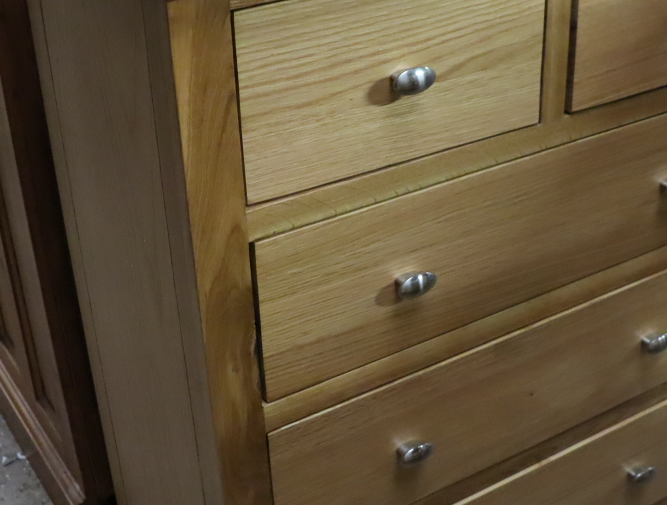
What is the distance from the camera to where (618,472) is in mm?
1475

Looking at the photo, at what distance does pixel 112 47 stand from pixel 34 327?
720 mm

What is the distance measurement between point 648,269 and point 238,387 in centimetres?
55

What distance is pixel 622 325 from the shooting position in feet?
4.41

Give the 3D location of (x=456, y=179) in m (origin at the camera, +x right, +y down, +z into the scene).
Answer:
(0.12, -0.07, 1.10)

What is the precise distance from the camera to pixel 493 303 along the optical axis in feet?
3.96

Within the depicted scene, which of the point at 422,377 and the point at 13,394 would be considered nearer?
the point at 422,377

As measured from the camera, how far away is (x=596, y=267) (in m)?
1.28

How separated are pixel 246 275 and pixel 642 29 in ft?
1.63

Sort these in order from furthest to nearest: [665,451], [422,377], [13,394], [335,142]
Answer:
[13,394], [665,451], [422,377], [335,142]

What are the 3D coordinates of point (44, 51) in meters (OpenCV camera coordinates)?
(-0.31, -0.22, 1.24)

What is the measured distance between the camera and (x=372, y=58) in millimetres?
994

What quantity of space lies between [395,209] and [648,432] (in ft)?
2.03

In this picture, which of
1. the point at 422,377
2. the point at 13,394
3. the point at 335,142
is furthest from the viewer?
the point at 13,394

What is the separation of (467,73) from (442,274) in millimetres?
217

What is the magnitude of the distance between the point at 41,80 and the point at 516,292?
594 mm

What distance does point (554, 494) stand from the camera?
1416 mm

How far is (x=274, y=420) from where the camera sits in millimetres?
1118

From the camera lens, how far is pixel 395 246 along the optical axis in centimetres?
109

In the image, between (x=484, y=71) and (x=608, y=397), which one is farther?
(x=608, y=397)

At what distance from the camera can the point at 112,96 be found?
107 centimetres

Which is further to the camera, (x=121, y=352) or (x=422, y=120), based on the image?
(x=121, y=352)

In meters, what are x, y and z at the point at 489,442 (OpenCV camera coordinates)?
(0.19, 0.23, 1.30)
